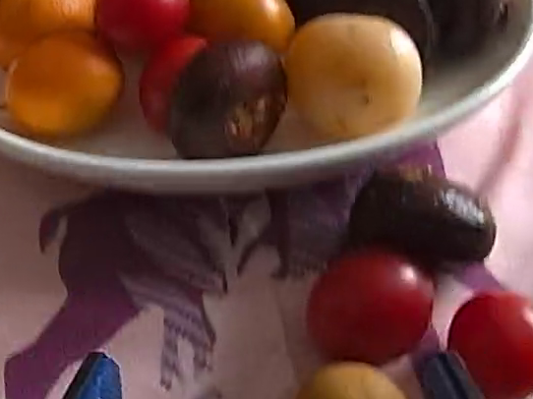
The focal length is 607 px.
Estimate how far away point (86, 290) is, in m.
0.172
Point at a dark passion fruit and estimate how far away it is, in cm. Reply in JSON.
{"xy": [418, 213], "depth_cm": 15.0}
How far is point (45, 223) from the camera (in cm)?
18.9
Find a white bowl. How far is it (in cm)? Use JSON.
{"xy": [231, 173], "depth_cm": 15.5}
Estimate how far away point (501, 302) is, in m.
0.142
